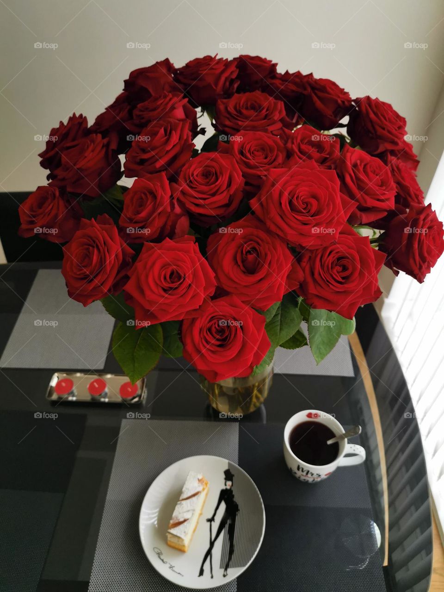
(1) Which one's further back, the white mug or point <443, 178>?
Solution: Point <443, 178>
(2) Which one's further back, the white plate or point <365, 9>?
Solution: Point <365, 9>
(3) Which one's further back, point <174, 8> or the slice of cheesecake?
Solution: Point <174, 8>
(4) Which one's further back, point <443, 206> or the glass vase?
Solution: Point <443, 206>
